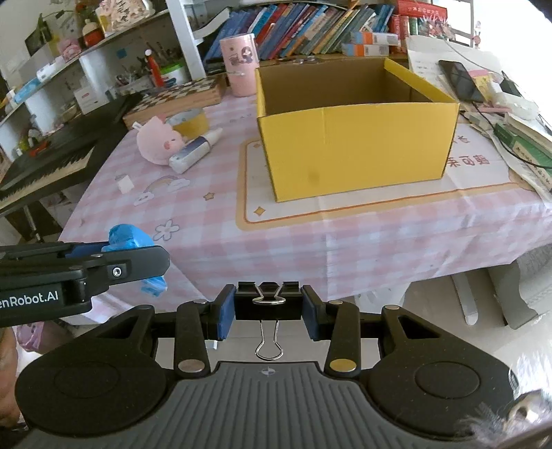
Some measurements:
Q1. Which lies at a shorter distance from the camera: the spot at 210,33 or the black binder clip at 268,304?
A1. The black binder clip at 268,304

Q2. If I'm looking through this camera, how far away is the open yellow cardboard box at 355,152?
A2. 26.1 centimeters

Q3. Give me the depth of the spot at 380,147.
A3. 25.6 centimeters

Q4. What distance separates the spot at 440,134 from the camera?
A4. 24.0 centimeters

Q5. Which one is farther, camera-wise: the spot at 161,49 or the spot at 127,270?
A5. The spot at 161,49

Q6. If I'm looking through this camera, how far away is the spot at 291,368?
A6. 5.3 centimeters

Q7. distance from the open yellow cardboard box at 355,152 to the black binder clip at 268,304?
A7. 20.8 centimeters

